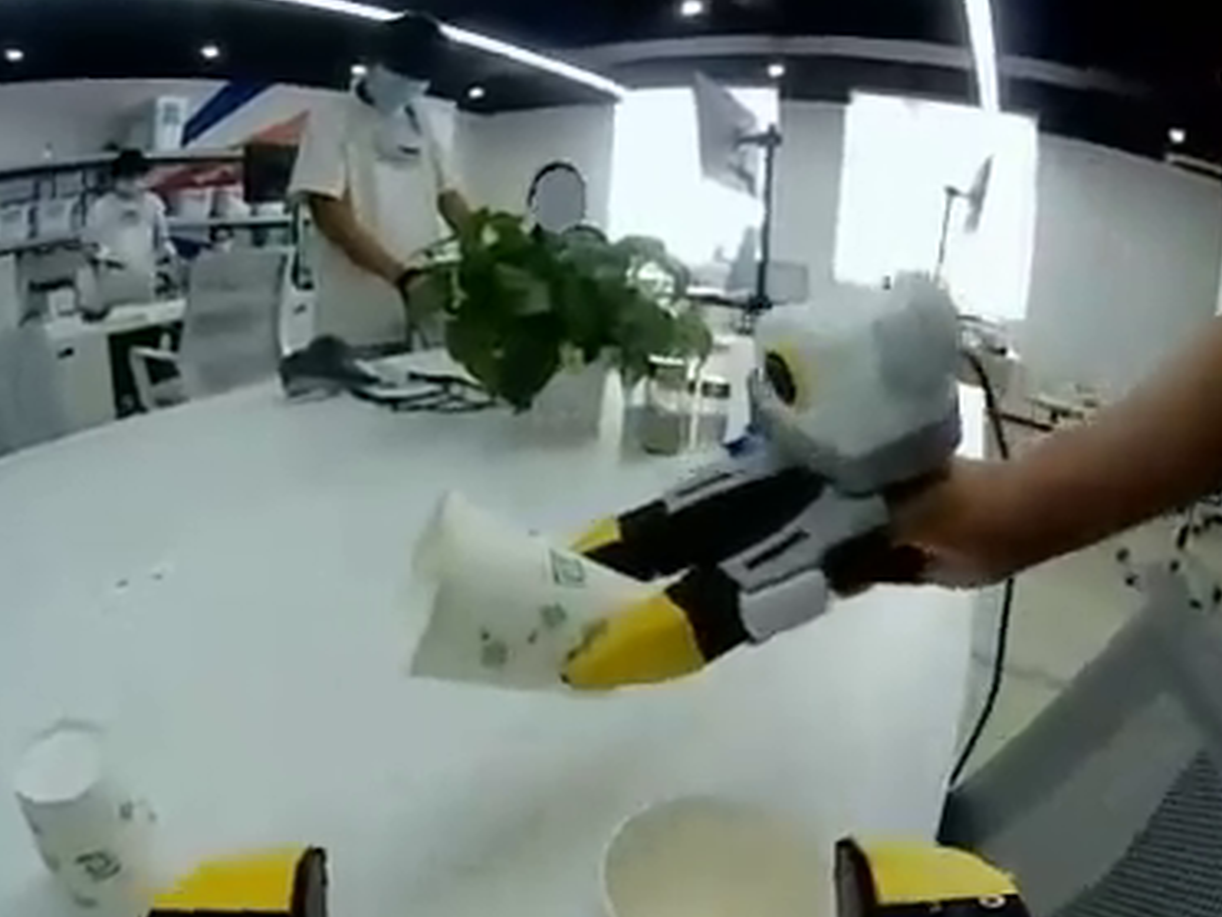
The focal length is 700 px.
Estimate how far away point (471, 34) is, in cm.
442.2
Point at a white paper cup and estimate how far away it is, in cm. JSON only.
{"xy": [90, 829], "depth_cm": 20.7}
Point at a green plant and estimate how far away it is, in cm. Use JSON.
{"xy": [530, 304], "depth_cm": 79.0}
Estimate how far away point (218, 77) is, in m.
4.413
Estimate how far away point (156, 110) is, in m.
3.967
